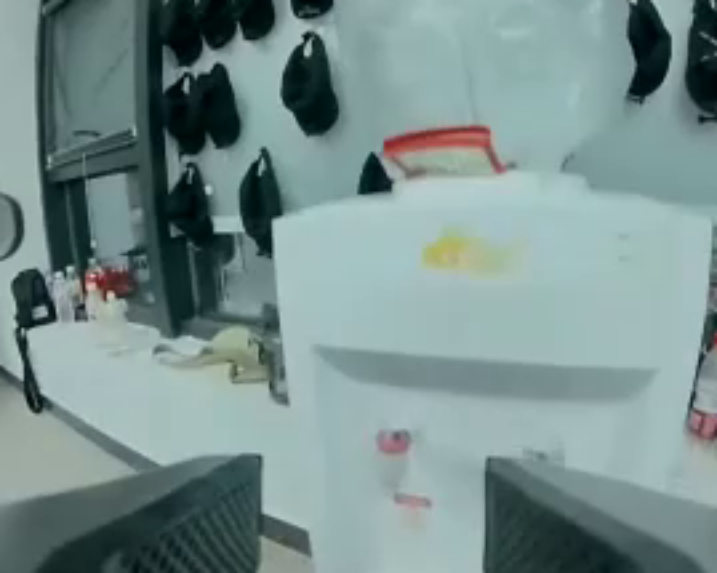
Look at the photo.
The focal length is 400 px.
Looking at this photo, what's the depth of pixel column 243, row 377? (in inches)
40.2 in

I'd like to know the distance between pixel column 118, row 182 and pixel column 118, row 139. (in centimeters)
29.1 cm

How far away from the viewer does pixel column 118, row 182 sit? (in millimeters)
1530 mm

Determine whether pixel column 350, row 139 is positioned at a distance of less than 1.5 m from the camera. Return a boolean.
true

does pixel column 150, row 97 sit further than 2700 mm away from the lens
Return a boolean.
false

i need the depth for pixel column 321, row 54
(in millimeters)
935 mm

